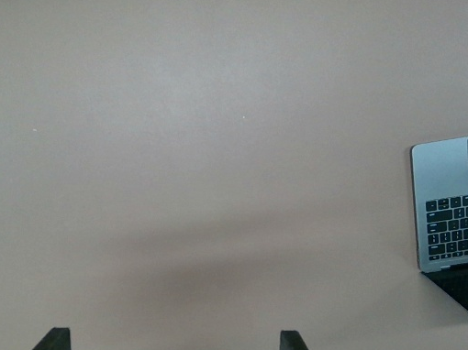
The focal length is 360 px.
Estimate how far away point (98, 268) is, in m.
0.59
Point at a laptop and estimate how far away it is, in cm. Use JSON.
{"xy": [451, 167], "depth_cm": 55.2}
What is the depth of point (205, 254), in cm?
58.3
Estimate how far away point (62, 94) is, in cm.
54.6
